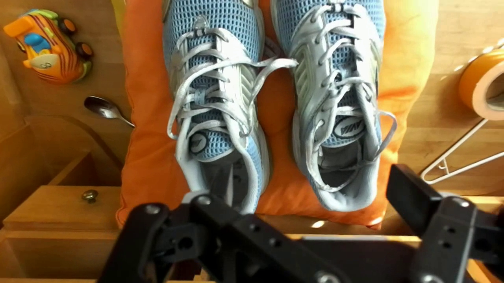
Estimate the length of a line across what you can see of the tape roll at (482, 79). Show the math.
Actual span ≈ 10.8 cm
Edge pixels: (481, 55), (481, 116)
Span in pixels = 116 − 55 = 61 px
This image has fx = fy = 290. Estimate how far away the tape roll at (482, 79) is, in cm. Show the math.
Distance = focal length × actual span / span in pixels = 290 × 10.8 / 61 = 51.3 cm
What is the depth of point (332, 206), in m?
0.267
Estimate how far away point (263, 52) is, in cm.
29.8
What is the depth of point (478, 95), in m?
0.505
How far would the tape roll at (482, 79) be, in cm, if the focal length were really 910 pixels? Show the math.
Distance = focal length × actual span / span in pixels = 910 × 10.8 / 61 = 161.1 cm
